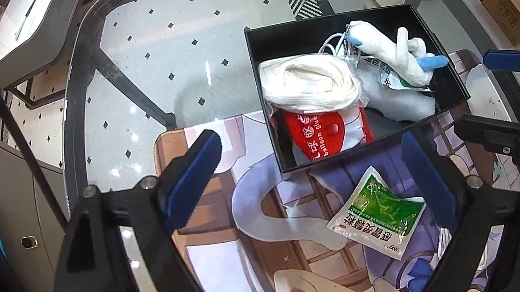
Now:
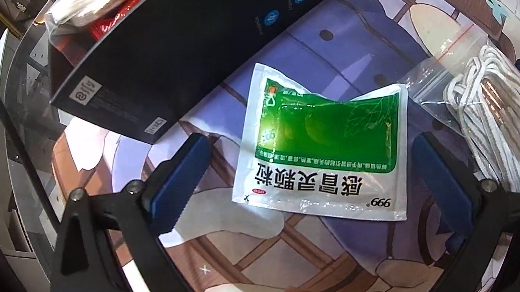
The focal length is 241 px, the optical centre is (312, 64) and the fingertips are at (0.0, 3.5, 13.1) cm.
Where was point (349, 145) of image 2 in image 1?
[394, 218]
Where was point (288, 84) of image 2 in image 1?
[380, 181]
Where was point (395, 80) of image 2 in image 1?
[422, 196]
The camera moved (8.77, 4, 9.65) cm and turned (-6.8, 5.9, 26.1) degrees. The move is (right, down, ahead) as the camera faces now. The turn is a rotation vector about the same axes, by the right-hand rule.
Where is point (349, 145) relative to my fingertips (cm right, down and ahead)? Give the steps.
Same point in image 1: (394, 218)
Lens distortion: too large to triangulate
Depth by eye ≈ 10.2 cm
Right of the camera ≈ 1.7 cm
Down from the camera ≈ 3.6 cm
Offset = (right, down, depth) − fingertips = (1.7, 3.6, 10.2) − (0.0, 3.5, 13.1) = (1.7, 0.1, -2.9) cm
Would the fingertips close on that exact spot? maybe
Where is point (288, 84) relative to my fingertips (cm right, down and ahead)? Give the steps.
Same point in image 1: (380, 181)
Lens distortion: too large to triangulate
Depth by eye ≈ 11.2 cm
Right of the camera = (x − centre x) × depth ÷ focal length = (288 − 312) × 11.2 ÷ 241 = -1.1 cm
Down from the camera = (y − centre y) × depth ÷ focal length = (84 − 64) × 11.2 ÷ 241 = 0.9 cm
Offset = (right, down, depth) − fingertips = (-1.1, 0.9, 11.2) − (0.0, 3.5, 13.1) = (-1.1, -2.6, -1.9) cm
Would the fingertips close on that exact spot? no
